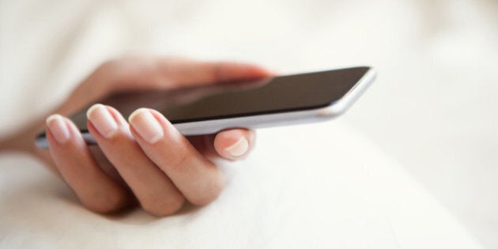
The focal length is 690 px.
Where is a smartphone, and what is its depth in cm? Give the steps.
Pixel: (242, 102)
Endpoints: (38, 135), (372, 81)
Span in the image = √((372 - 38)² + (135 - 81)²) = 338 px
Physical span ≈ 12.5 cm
Distance from the camera = focal length · physical span / span in the image = 690 · 12.5 / 338 = 25.5 cm
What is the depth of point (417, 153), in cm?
31.5
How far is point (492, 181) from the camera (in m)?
0.29
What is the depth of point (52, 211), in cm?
26.0
